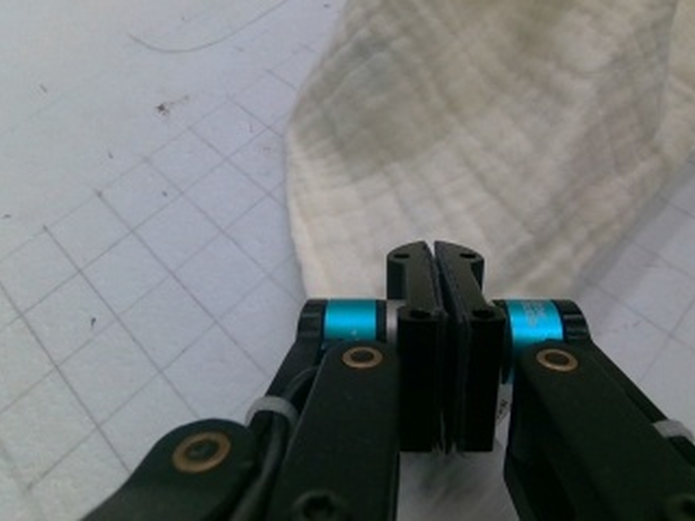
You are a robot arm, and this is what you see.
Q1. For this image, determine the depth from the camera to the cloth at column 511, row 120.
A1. Depth: 14.1 cm.

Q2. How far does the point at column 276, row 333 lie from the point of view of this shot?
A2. It's 13.4 cm away.

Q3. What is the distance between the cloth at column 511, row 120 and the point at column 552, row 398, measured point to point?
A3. That's roughly 10.4 cm.

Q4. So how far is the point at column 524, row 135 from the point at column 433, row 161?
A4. Close to 2.8 cm.

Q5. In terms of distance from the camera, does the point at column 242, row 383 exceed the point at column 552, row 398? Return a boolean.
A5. true

